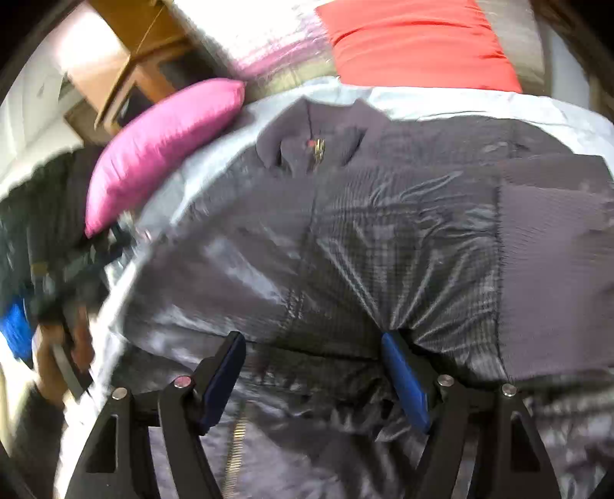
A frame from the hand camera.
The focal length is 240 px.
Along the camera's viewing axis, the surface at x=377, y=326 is 11.5 centimetres out.
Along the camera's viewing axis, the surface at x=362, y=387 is 10.3 centimetres out.
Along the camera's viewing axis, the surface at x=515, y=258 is 8.7 centimetres out.
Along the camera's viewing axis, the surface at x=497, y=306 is 8.5 centimetres out.
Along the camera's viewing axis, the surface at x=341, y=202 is 16.3 centimetres out.
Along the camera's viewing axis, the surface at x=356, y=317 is 12.2 centimetres out.
